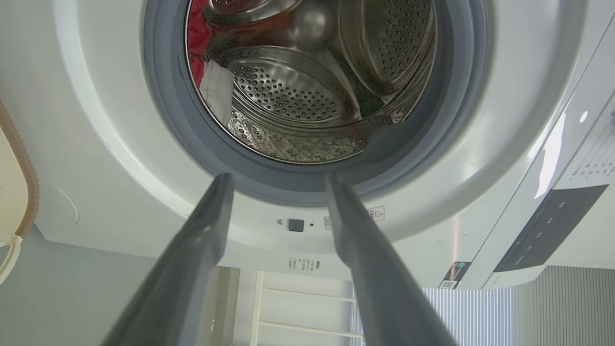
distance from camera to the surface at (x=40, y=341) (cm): 49
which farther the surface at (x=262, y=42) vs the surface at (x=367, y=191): surface at (x=262, y=42)
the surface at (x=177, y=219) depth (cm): 40
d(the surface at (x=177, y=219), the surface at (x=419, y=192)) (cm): 33
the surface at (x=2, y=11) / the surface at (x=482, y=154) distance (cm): 54
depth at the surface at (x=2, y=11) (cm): 25
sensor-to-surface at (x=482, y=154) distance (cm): 33
